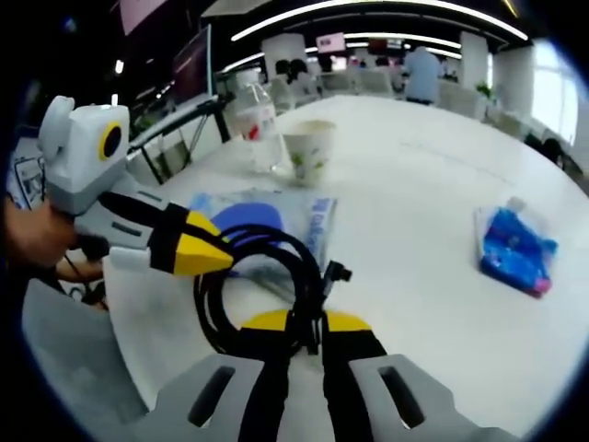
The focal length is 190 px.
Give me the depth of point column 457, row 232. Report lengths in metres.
0.18

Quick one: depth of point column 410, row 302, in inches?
5

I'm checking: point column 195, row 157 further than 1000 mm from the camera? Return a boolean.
true

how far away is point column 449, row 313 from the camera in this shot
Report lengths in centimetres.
12

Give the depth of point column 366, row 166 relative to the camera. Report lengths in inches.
12

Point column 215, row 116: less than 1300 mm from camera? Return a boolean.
true

